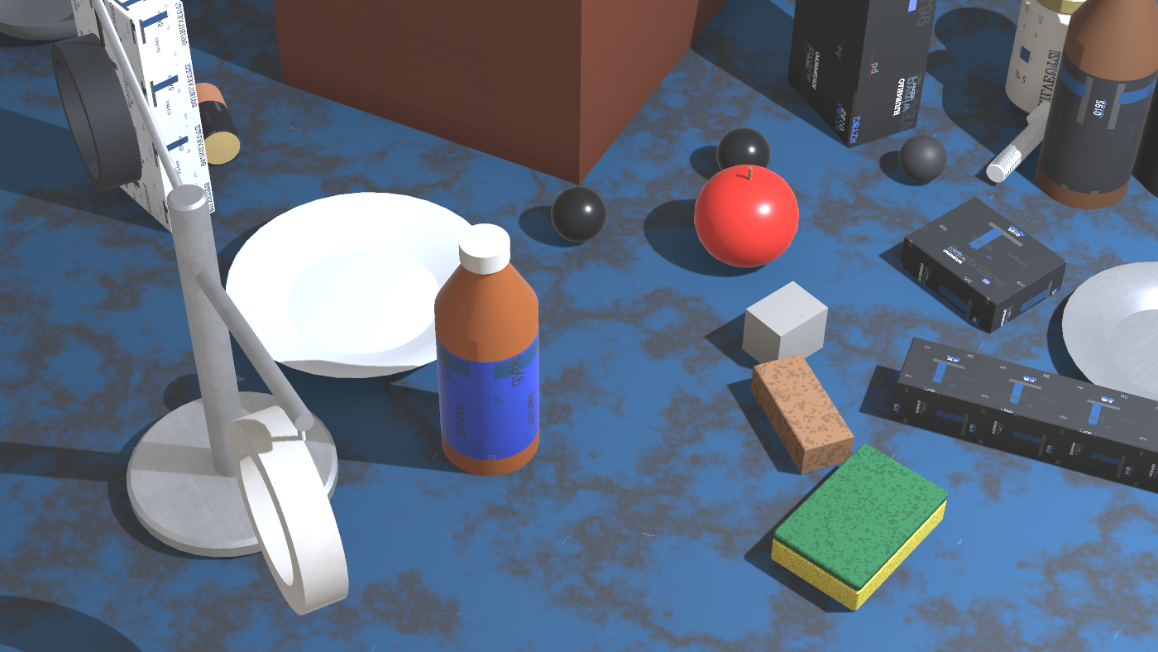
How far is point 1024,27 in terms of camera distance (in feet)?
4.87

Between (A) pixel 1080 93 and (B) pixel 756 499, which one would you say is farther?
(A) pixel 1080 93

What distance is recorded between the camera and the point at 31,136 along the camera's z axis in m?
1.49

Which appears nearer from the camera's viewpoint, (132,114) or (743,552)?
(743,552)

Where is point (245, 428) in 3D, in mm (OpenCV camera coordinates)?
(-172, 53, 1021)

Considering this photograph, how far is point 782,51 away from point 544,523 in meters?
0.52

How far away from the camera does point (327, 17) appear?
58.02 inches

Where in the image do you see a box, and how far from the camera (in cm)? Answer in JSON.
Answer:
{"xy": [801, 414], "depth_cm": 126.5}

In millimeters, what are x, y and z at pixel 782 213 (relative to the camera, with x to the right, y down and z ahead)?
(140, -77, 1358)

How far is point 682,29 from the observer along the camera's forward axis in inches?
61.21

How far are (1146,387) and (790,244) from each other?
259 millimetres

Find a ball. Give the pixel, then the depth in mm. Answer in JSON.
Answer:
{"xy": [578, 213], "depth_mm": 1387}

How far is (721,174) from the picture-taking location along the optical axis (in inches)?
54.13

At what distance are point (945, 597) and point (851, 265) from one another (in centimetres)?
29.6

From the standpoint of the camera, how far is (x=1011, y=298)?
134.2 centimetres

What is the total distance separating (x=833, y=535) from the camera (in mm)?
1191

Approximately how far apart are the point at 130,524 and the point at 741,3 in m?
0.69

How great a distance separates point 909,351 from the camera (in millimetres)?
1289

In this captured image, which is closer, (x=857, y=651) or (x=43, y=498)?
(x=857, y=651)
